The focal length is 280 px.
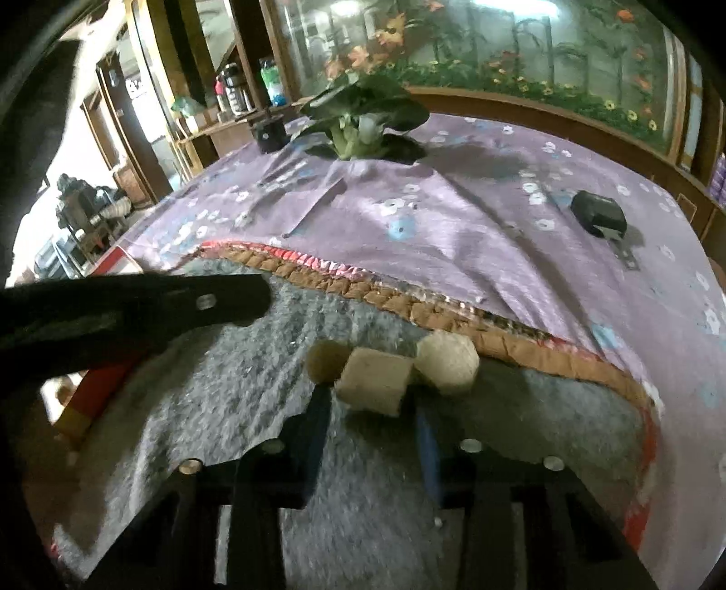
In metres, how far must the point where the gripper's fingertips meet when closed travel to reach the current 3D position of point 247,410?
0.065

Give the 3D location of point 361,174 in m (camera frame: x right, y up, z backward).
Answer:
(-0.005, 0.157, -0.267)

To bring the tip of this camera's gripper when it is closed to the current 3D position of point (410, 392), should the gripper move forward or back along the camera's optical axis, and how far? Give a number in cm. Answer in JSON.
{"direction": "back", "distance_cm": 1.8}

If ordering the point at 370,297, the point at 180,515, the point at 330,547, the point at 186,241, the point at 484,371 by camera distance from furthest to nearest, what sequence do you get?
the point at 186,241 > the point at 370,297 > the point at 484,371 > the point at 330,547 > the point at 180,515

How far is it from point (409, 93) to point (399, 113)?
0.126 feet

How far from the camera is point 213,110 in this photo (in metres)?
1.301

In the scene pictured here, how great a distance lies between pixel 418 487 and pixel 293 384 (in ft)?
0.263

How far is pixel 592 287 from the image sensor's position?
150 mm

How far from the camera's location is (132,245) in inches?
12.85

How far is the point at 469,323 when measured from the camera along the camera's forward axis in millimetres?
140

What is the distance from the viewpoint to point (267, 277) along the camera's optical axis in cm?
18.6

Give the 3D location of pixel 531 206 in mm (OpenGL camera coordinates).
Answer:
(154, 109, -212)

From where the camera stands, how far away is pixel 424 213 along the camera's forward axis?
196 millimetres

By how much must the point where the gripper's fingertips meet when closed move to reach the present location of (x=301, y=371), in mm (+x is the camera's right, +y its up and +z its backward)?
(-35, 11, -14)

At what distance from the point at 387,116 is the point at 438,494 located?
30.1cm

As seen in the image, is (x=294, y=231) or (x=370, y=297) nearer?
(x=370, y=297)

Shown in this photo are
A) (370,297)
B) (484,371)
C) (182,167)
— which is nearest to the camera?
(484,371)

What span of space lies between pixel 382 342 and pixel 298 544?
109 millimetres

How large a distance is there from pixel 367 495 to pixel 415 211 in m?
0.190

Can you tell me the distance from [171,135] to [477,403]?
235.9 centimetres

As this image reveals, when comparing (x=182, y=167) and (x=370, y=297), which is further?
(x=182, y=167)

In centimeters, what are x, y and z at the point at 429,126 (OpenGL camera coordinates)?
(10.8, 33.4, -38.1)

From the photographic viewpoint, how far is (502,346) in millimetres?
128

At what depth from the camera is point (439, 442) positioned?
78mm

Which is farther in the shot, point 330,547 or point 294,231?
point 294,231

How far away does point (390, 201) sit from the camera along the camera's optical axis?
22.2cm

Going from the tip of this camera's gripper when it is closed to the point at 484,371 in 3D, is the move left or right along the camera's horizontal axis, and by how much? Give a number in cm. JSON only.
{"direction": "right", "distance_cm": 5.7}
